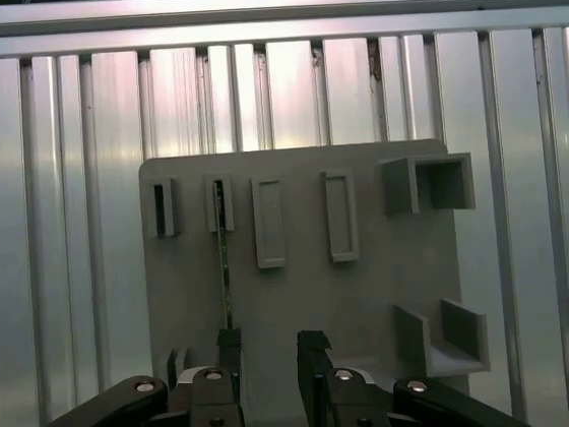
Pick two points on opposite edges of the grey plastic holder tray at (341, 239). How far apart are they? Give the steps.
True span: about 20.5 cm
Edge pixels: (149, 297), (458, 275)
Span in pixels = sqrt((458 - 149)^2 + (297 - 275)^2) = 310 px
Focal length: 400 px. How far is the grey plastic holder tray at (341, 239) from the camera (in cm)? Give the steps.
Distance = focal length * true span / span in pixels = 400 * 20.5 / 310 = 26.5 cm
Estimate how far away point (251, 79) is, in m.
0.276
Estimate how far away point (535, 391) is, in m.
0.272
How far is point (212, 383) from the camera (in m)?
0.109
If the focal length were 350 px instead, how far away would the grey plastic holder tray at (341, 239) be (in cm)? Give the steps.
Distance = focal length * true span / span in pixels = 350 * 20.5 / 310 = 23.1 cm
